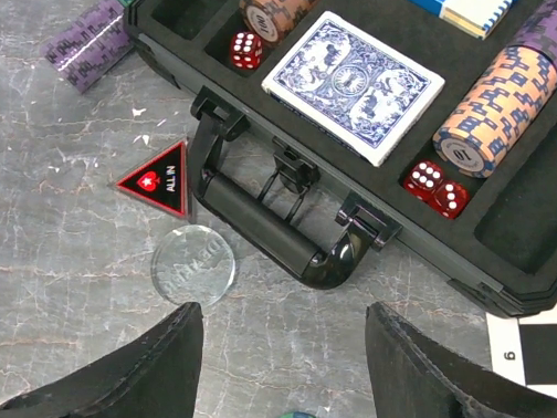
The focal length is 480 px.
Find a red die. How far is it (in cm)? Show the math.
Pixel: (247, 42)
Edge pixels: (244, 68), (248, 32)
Span in pixels = sqrt((248 - 244)^2 + (68 - 32)^2) = 36 px
Real span ≈ 2.3 cm
Distance from the camera = focal length * real span / span in pixels = 480 * 2.3 / 36 = 30.7 cm
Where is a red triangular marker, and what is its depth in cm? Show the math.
Pixel: (155, 183)
Edge pixels: (116, 183), (185, 179)
Span in pixels = sqrt((185 - 116)^2 + (183 - 179)^2) = 69 px
Real span ≈ 5.2 cm
Distance from the camera = focal length * real span / span in pixels = 480 * 5.2 / 69 = 36.2 cm
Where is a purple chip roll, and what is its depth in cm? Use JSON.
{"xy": [90, 45], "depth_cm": 34.7}
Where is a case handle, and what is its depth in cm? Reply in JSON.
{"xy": [321, 269], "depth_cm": 29.8}
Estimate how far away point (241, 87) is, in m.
0.302
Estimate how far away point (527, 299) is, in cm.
25.3
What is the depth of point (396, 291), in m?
0.314
